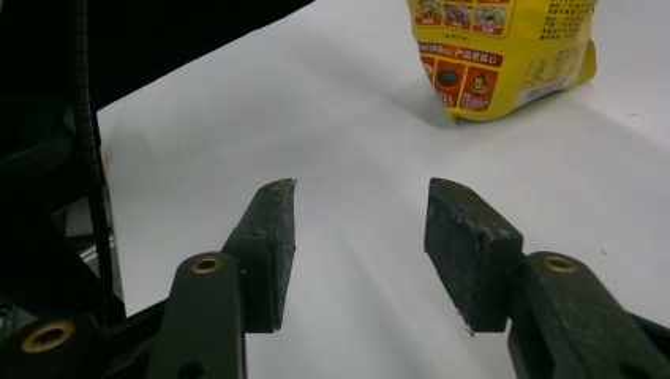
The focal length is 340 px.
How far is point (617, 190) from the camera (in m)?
0.17
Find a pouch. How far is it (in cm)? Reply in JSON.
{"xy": [508, 54], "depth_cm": 17.5}
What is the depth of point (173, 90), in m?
0.33
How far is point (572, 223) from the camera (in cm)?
16.8
